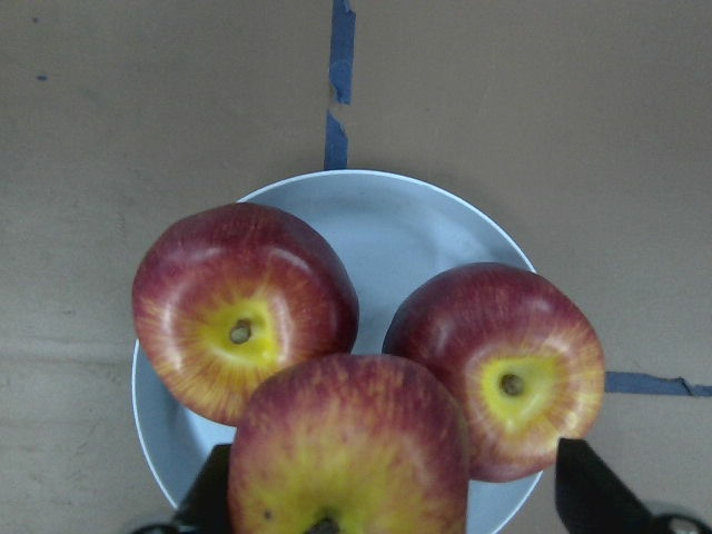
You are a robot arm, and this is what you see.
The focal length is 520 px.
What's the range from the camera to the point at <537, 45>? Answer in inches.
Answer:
8.9 inches.
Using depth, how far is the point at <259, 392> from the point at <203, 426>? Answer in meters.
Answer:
0.121 meters.
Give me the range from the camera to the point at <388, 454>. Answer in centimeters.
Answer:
11.1 centimeters.
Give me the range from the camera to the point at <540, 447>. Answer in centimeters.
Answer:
16.8 centimeters.
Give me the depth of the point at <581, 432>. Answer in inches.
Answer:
6.7 inches.
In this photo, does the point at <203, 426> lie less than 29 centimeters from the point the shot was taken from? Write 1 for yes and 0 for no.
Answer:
1
